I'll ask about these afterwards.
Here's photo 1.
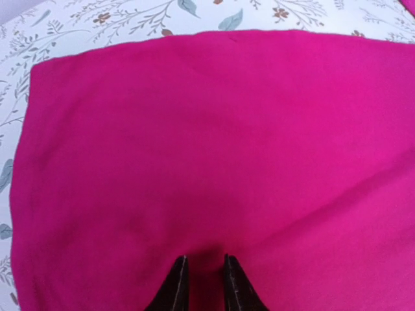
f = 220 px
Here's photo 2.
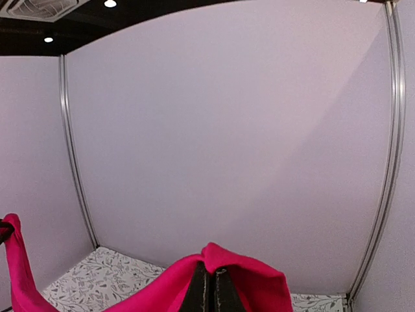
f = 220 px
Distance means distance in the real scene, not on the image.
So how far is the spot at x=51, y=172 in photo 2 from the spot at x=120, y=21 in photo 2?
255.4 cm.
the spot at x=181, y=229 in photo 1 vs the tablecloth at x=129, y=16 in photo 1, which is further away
The tablecloth at x=129, y=16 in photo 1.
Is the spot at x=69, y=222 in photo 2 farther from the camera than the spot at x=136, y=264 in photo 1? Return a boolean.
True
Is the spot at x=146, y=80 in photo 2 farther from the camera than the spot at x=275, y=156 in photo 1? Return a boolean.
True
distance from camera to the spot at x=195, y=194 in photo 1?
10.4 cm.
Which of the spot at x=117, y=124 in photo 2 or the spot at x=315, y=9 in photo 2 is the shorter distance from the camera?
The spot at x=315, y=9 in photo 2.
